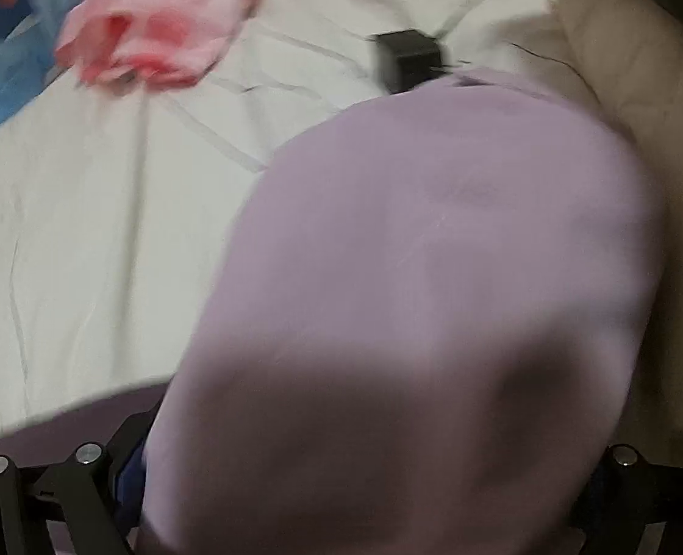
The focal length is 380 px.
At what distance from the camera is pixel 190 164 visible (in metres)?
0.219

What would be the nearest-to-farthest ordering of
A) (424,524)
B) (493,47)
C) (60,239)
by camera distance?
(424,524) → (493,47) → (60,239)

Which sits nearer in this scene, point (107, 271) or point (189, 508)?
point (189, 508)

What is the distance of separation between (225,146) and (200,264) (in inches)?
3.65

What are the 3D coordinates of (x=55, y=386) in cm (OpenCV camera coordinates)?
(-14.8, 5.7, 14.5)

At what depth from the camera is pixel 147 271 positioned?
17.4 centimetres

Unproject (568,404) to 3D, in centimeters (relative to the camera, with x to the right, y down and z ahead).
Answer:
(4.5, 2.6, 6.2)

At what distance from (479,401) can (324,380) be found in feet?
0.097

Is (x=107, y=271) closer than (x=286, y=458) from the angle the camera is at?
No

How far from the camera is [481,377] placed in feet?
0.213

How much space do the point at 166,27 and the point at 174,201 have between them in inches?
10.25

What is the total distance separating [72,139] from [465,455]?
0.410m

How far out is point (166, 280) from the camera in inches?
6.59

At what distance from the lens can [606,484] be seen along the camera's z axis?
5.6cm

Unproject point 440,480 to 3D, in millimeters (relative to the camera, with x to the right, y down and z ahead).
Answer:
(18, 38, 61)

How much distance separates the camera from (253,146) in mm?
211

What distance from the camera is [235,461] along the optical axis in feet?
0.208

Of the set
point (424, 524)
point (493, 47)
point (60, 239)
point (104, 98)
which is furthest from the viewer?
point (104, 98)

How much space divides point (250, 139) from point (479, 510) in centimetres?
21.8

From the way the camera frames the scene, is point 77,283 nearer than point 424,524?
No

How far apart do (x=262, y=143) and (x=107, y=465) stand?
0.620ft

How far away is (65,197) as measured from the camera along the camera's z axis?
0.243m

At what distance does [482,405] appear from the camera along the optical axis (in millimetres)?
64
